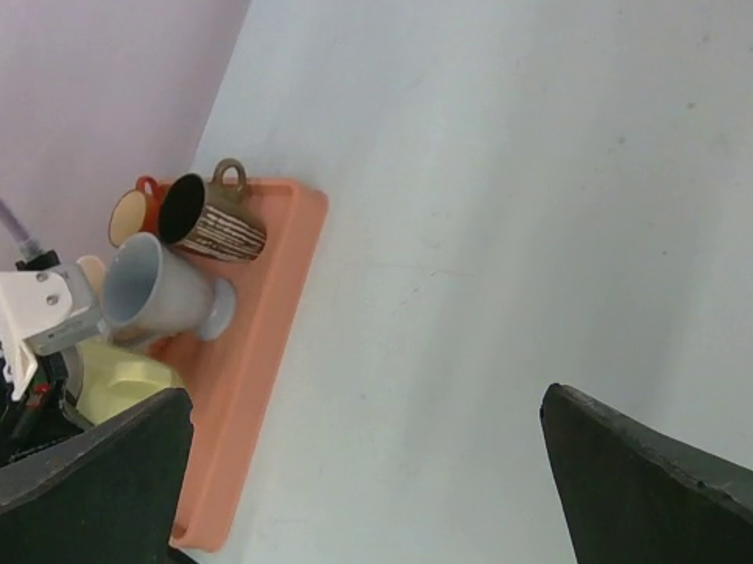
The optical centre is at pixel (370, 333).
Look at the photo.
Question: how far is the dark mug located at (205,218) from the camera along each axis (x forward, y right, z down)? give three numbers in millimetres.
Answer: 513, -139, -96

